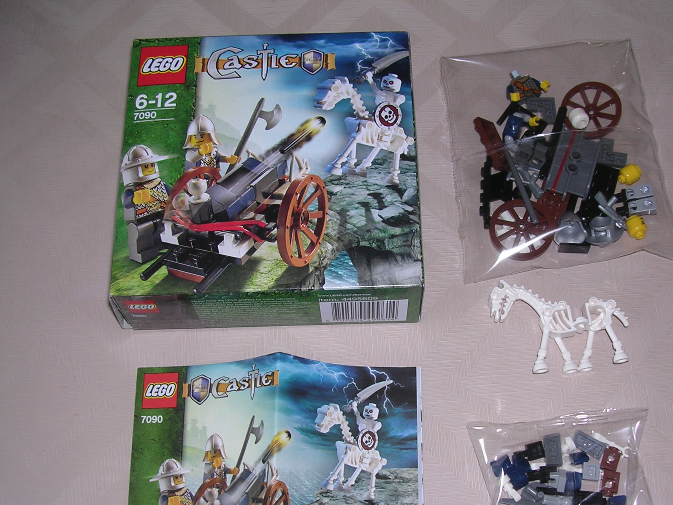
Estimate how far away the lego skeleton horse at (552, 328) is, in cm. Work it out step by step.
Edge pixels: (488, 300), (628, 326)
Physical size ≈ 7.0 cm
Apparent size = √((628 − 488)² + (326 − 300)²) = 142 px
Focal length ≈ 880 px
Distance = focal length × physical size ÷ apparent size = 880 × 7.0 ÷ 142 = 43.4 cm
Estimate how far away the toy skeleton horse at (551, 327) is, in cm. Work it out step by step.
Edge pixels: (489, 301), (628, 326)
Physical size ≈ 7.0 cm
Apparent size = √((628 − 489)² + (326 − 301)²) = 141 px
Distance = focal length × physical size ÷ apparent size = 880 × 7.0 ÷ 141 = 43.7 cm
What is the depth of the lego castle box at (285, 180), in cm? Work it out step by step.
Edge pixels: (118, 184), (417, 184)
Physical size ≈ 15.3 cm
Apparent size = 417 − 118 = 299 px
Distance = focal length × physical size ÷ apparent size = 880 × 15.3 ÷ 299 = 45.0 cm
